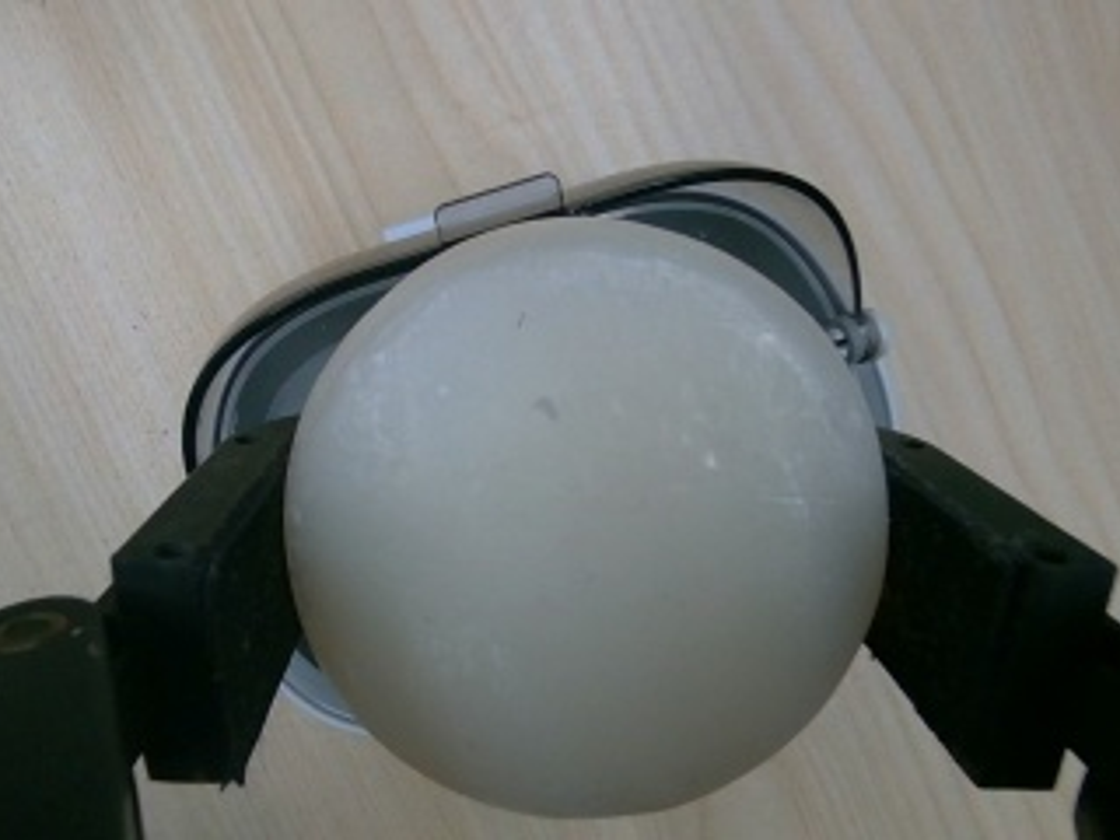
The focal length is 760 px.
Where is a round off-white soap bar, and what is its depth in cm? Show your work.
Pixel: (589, 477)
Edge pixels: (288, 518), (883, 518)
Apparent size = 883 − 288 = 595 px
Real size ≈ 6.2 cm
Depth = focal length × real size ÷ apparent size = 760 × 6.2 ÷ 595 = 7.9 cm
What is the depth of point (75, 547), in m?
0.178
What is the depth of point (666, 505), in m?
0.073
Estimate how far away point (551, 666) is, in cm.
7.5
